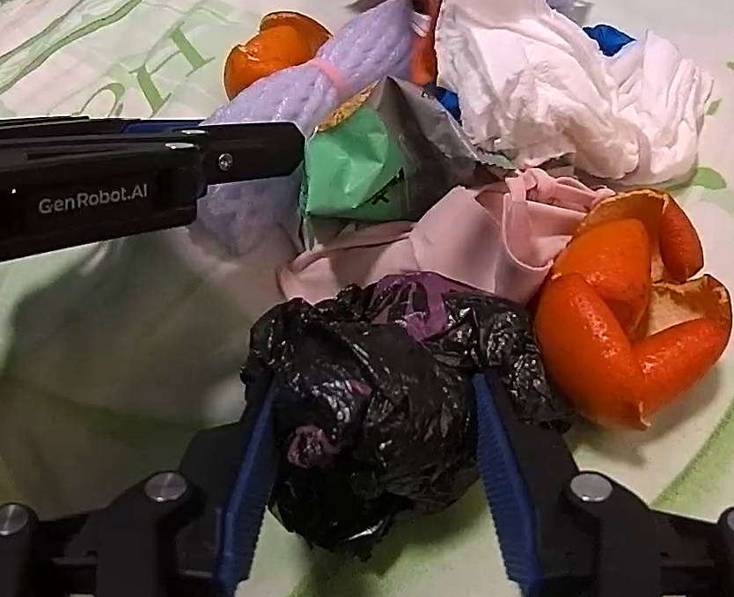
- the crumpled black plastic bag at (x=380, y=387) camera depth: 0.104 m.
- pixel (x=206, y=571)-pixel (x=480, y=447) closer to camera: Pixel (x=206, y=571).
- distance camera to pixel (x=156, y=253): 0.194 m.
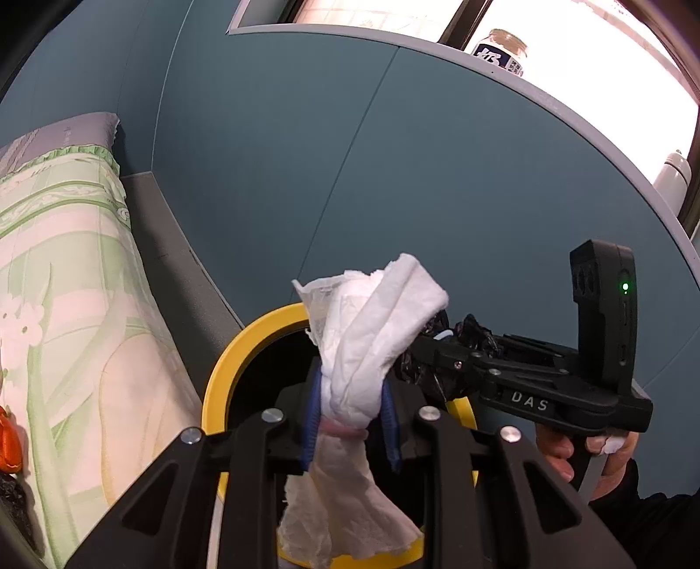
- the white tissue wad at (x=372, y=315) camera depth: 0.105 m.
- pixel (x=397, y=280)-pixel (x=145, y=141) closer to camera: Pixel (x=397, y=280).
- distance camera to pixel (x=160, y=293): 0.780 m.
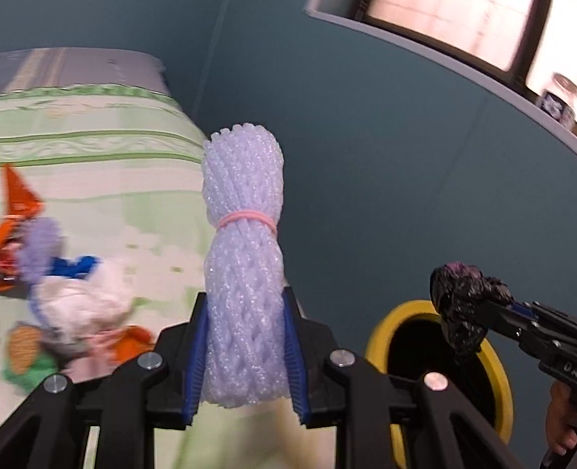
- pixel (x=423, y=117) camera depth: 0.581 m.
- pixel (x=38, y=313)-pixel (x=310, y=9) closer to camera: Pixel (x=38, y=313).
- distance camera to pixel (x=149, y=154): 0.472 m.
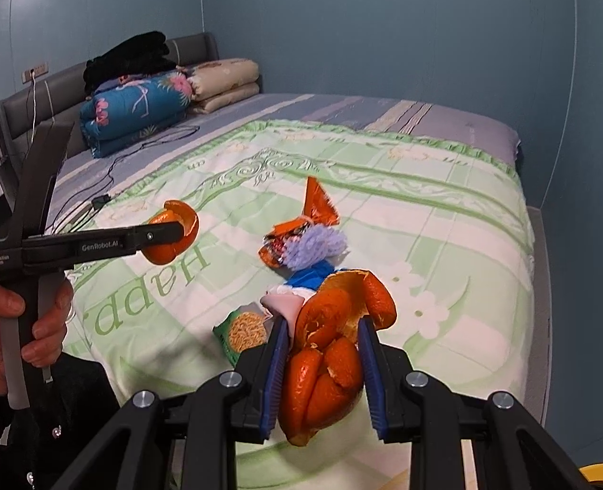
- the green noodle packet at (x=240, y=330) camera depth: 0.278 m.
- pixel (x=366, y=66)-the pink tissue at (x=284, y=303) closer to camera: The pink tissue at (x=284, y=303).
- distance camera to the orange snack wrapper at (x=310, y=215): 0.404 m.
